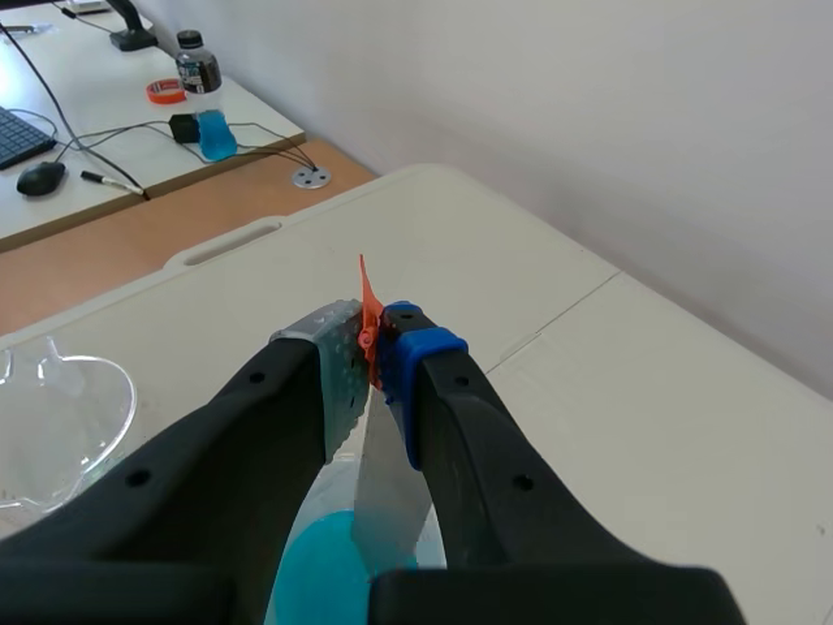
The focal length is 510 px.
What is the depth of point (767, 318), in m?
0.54
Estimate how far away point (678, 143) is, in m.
0.53
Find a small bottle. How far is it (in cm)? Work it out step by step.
Location: (198, 65)
Endpoints: (189, 30), (221, 159)
Size in pixels = √((221 - 189)² + (159 - 30)²) = 133 px
Physical size ≈ 22.4 cm
Depth = focal length × physical size / size in pixels = 510 × 22.4 / 133 = 85.9 cm
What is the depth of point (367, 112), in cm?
90.9
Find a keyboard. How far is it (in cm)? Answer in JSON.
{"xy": [24, 142], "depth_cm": 96.3}
